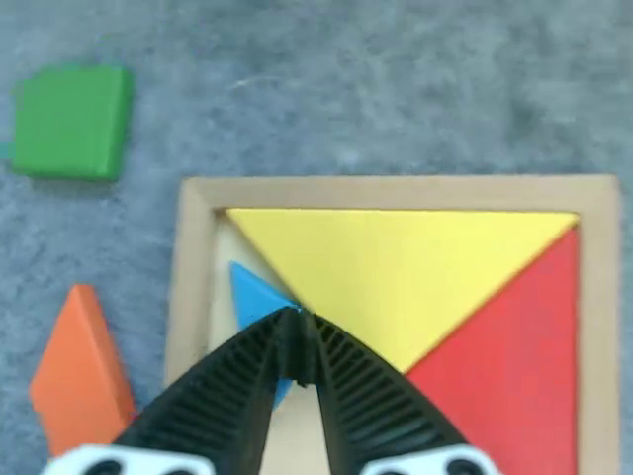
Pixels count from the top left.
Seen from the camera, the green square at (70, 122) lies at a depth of 14 cm.
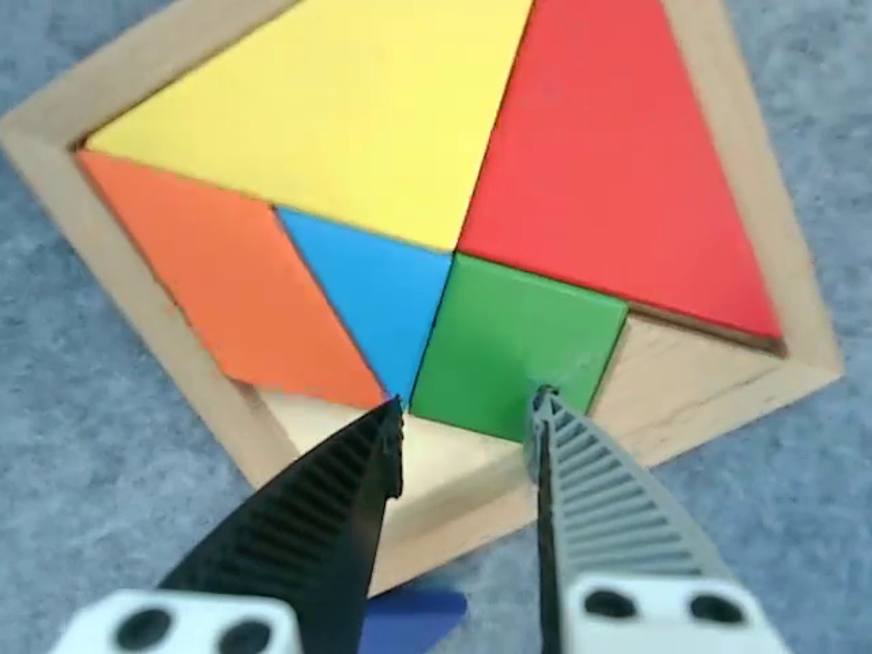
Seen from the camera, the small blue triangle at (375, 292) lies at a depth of 12 cm.
